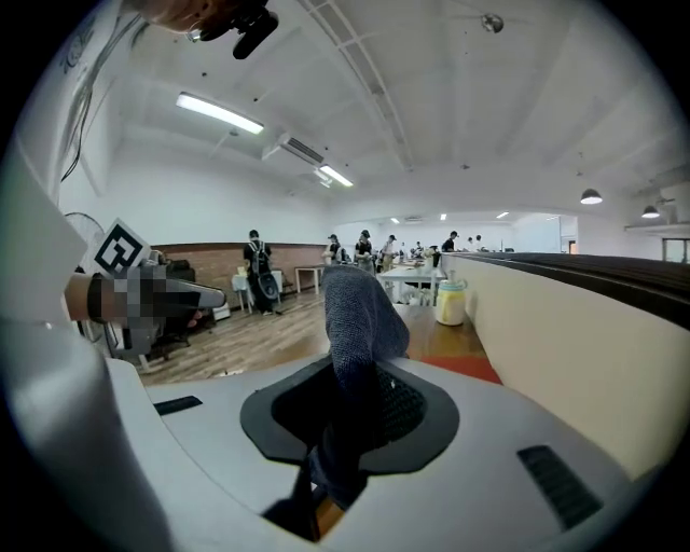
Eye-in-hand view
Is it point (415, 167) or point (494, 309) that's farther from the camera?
point (415, 167)

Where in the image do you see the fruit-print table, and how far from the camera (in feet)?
not in view

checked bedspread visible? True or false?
false

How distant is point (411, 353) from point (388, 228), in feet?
17.9

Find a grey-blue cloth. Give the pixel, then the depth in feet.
(358, 325), 0.3 ft

